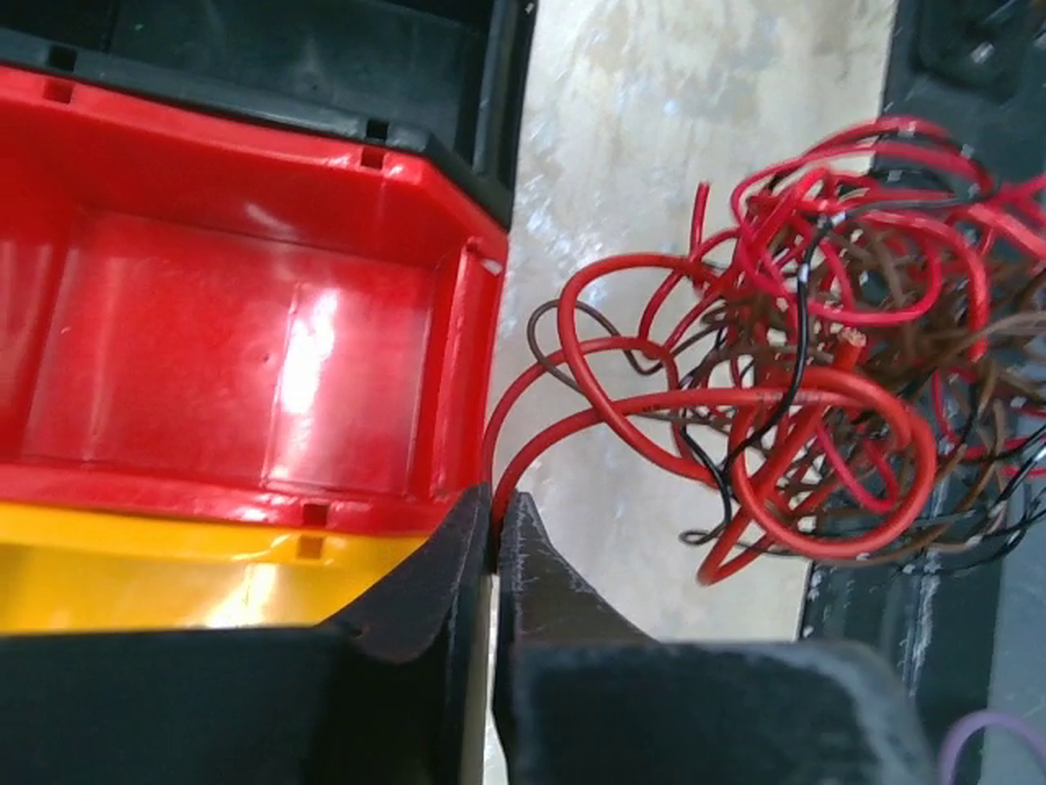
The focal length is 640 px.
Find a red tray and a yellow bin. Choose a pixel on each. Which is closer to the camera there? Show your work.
Red tray: pixel (249, 311), depth ≈ 26.0 cm
Yellow bin: pixel (77, 571), depth ≈ 23.3 cm
Depths: 23.3 < 26.0
Closer: yellow bin
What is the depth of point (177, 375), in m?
0.251
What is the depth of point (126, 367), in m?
0.246
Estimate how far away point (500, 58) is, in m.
0.258
